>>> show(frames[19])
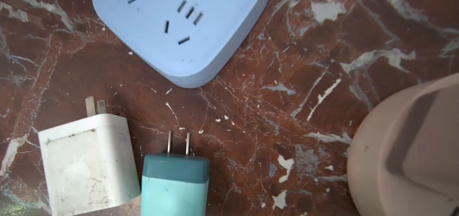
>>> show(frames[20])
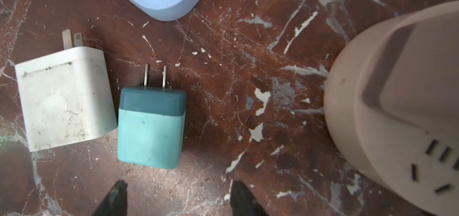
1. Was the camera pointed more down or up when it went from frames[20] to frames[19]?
up
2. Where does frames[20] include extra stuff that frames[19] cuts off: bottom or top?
bottom
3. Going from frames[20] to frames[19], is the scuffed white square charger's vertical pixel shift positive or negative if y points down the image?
positive
